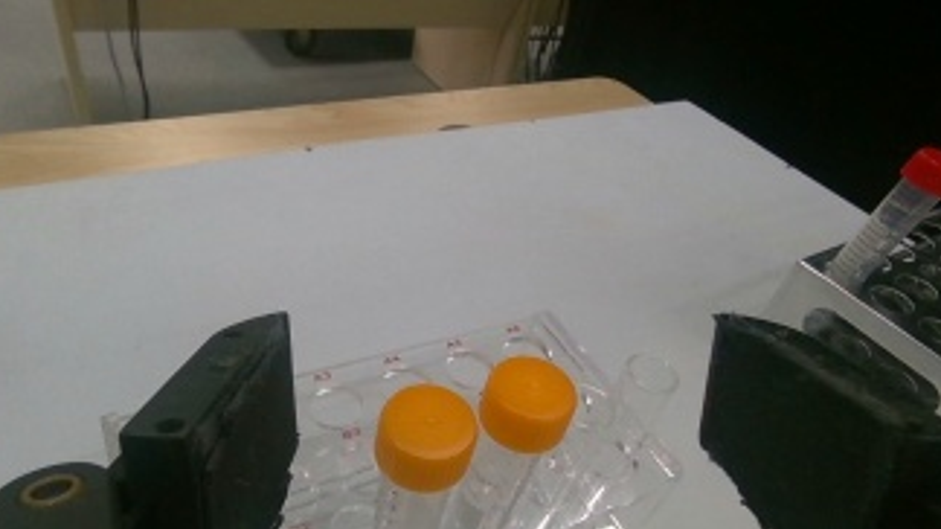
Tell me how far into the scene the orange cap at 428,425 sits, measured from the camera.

Around 0.128 m.

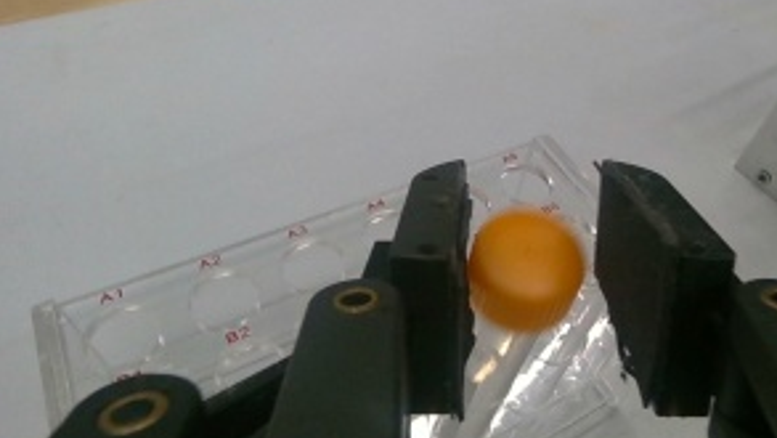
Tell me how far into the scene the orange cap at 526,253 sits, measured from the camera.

Around 0.090 m.

